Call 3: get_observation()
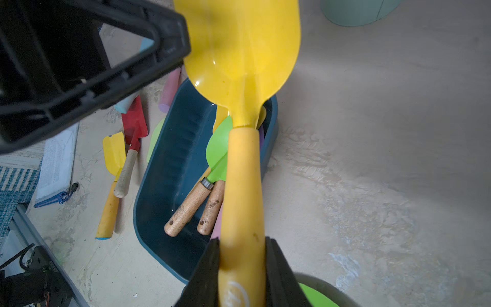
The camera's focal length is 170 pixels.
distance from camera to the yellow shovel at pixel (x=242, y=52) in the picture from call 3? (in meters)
0.106 meters
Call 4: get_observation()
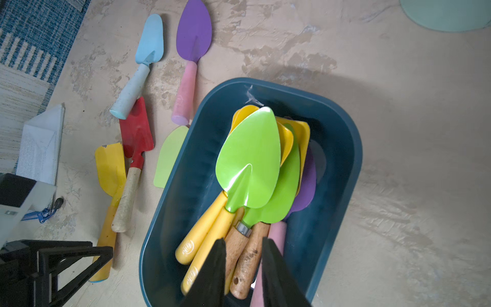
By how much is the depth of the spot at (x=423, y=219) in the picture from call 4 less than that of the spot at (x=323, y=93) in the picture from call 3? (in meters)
0.078 meters
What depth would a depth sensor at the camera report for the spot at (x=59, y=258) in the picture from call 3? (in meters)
0.415 meters
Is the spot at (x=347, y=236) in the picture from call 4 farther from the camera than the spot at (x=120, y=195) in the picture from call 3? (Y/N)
N
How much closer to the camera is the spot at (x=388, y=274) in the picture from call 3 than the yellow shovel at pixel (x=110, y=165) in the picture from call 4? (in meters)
0.120 meters
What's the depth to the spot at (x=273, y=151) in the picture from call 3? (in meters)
0.257 meters
